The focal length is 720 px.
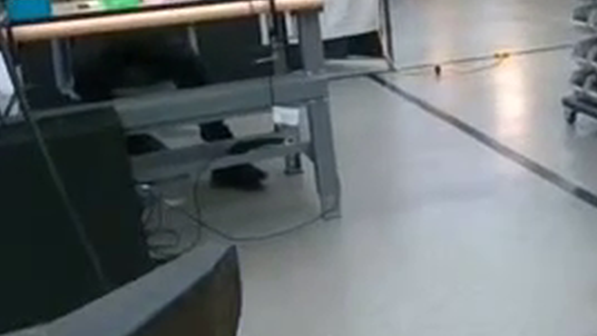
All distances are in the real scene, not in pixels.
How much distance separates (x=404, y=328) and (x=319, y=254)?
0.55 metres

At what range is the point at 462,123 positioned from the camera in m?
3.70

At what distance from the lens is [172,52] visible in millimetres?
2872

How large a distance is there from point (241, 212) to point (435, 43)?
2.37m

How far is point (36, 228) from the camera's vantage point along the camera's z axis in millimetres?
2192

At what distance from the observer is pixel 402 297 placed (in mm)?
2177

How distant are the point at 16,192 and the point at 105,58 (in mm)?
865

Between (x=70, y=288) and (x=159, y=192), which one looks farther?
(x=159, y=192)

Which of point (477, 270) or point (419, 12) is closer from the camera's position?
point (477, 270)

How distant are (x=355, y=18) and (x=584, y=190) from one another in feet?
6.21

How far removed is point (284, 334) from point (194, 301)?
203.8 centimetres

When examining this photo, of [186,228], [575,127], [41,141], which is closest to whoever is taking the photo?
[41,141]

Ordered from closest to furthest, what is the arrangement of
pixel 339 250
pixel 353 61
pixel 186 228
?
1. pixel 339 250
2. pixel 186 228
3. pixel 353 61

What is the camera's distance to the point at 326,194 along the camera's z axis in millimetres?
2792

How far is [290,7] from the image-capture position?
246.1 cm

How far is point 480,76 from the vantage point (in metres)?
4.58

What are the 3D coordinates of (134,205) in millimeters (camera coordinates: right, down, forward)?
(-473, 112, 2268)

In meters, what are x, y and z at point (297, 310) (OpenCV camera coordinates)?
(0.005, 0.425, 2.198)

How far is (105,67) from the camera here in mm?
2875

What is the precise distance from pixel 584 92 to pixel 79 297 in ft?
8.19

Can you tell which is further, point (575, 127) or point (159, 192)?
point (575, 127)

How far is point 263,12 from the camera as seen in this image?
2451mm

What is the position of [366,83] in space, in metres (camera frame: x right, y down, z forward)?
(0.449, -0.548, 4.666)
